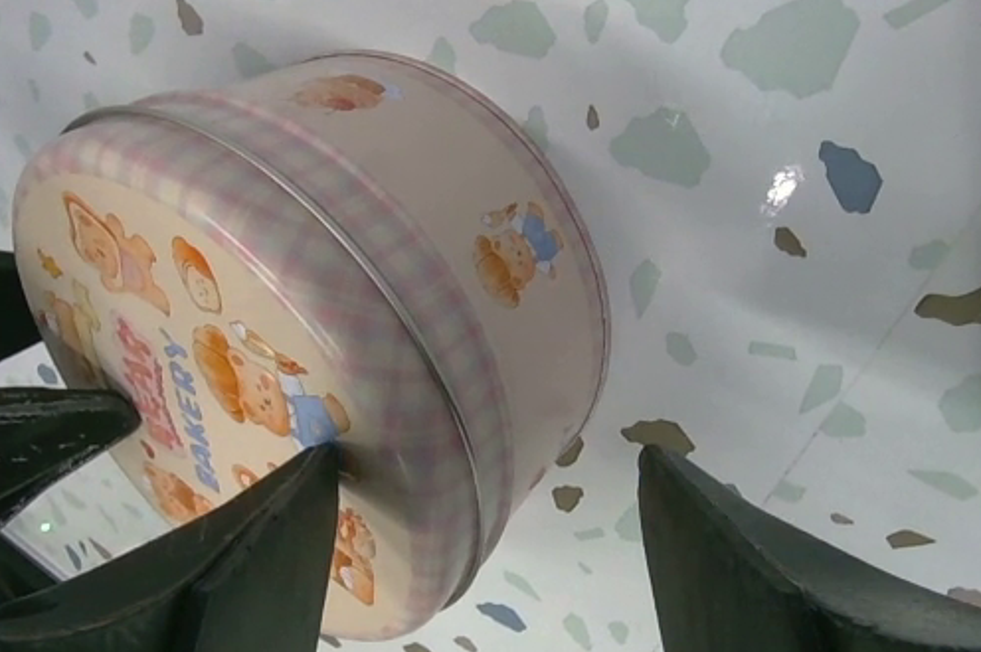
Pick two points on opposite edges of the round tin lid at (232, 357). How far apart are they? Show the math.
Real span ≈ 12.0 cm
Endpoints: (58, 140), (435, 610)
Span in the image = √((435 - 58)² + (610 - 140)²) = 603 px
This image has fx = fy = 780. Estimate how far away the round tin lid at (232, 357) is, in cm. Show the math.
Depth = focal length × real span / span in the image = 780 × 12.0 / 603 = 15.5 cm
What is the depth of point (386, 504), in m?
0.146
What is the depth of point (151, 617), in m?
0.070
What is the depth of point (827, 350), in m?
0.170
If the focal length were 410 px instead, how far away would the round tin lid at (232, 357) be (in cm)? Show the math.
Depth = focal length × real span / span in the image = 410 × 12.0 / 603 = 8.2 cm
